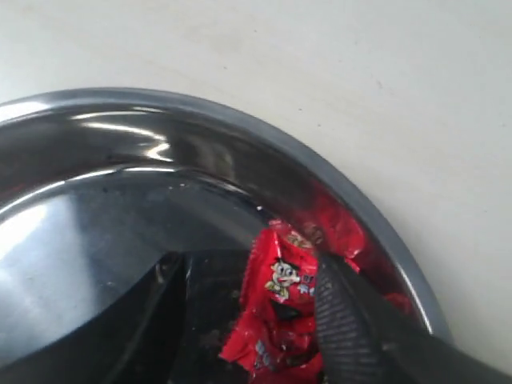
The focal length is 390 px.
> Quick sanity check: is the steel bowl located at <240, 120> closer than 80 mm to the end effector tips?
Yes.
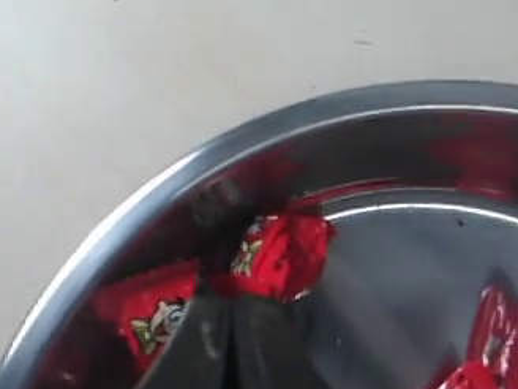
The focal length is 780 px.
> Quick sanity check: is the single candy located at <278, 253> closer than 200 mm to the end effector tips?
Yes.
